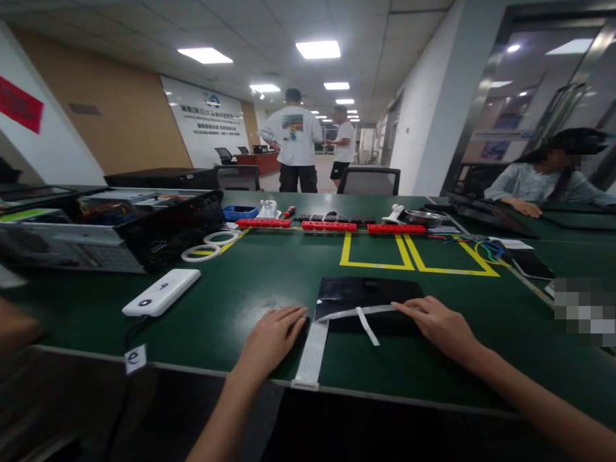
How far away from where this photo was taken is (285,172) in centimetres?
281.3

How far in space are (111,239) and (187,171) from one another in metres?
0.934

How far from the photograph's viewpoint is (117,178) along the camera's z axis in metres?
1.185

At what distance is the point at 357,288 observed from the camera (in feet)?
1.499

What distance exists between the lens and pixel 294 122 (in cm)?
240.0

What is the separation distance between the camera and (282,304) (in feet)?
1.438

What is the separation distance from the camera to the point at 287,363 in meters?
0.318

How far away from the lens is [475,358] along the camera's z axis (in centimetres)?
26.3

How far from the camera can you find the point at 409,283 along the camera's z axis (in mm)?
449

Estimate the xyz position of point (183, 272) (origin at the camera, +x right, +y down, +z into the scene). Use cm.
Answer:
(-28.1, 12.7, 51.4)

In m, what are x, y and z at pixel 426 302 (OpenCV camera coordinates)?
(0.191, 0.153, 0.328)

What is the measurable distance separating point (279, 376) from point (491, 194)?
5.029ft

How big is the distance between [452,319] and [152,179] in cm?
145.8

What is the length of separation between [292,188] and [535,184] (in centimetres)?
249.9

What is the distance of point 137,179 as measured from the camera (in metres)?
1.199

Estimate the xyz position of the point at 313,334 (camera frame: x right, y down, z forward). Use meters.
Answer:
(0.010, 0.230, 0.353)
